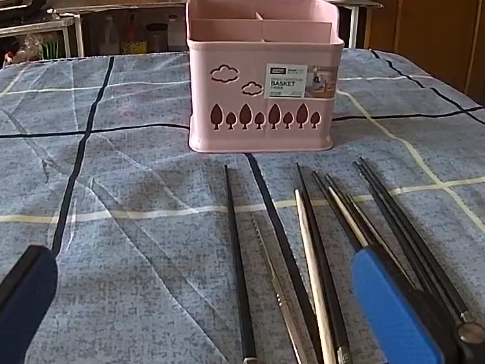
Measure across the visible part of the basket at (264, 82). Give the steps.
Actual size: about 13.9 cm
Edge pixels: (191, 74), (338, 72)
Size in pixels = sqrt((338 - 191)^2 + (74 - 72)^2) = 147 px
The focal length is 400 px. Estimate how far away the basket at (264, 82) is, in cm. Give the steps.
Depth = focal length * actual size / size in pixels = 400 * 13.9 / 147 = 37.8 cm
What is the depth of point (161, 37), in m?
1.646
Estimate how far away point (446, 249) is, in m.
0.248
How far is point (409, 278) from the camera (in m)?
0.228
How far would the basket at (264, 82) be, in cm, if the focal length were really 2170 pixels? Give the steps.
Depth = focal length * actual size / size in pixels = 2170 * 13.9 / 147 = 205.2 cm
